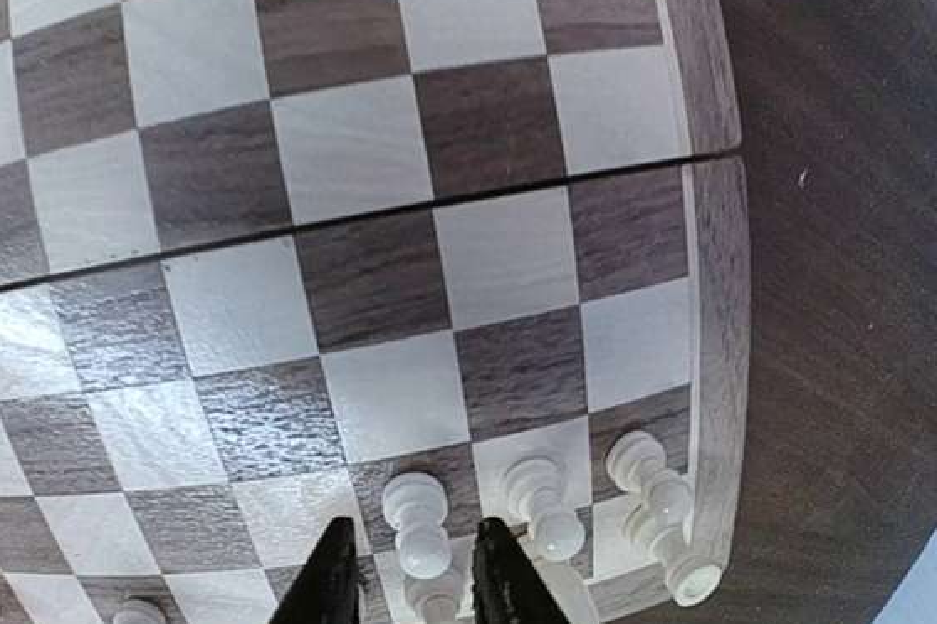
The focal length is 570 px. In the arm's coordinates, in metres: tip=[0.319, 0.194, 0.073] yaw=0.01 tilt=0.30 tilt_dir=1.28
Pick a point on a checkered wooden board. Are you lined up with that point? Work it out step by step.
Checkered wooden board: at (140, 47)
Going straight down, the gripper lands at: (401, 446)
Gap right in the picture ≈ -0.055 m
Gap up in the picture ≈ 0.096 m
Picture right, in the arm's axes = (cos(yaw), sin(yaw)) = (cos(0.01), sin(0.01)) = (1.000, 0.010)
Picture up, in the arm's axes = (-sin(yaw), cos(yaw)) = (-0.010, 1.000)
Move = gap right × picture right + gap up × picture up = -0.055 × (1.000, 0.010) + 0.096 × (-0.010, 1.000) = (-0.056, 0.095) m
New position = tip + move = (0.319, 0.194) + (-0.056, 0.095) = (0.263, 0.289) m
Length of the move = √((-0.056)² + 0.095²) = 0.110 m
Lined up (within 0.02 m)? 0.110 ≥ 0.02, so no
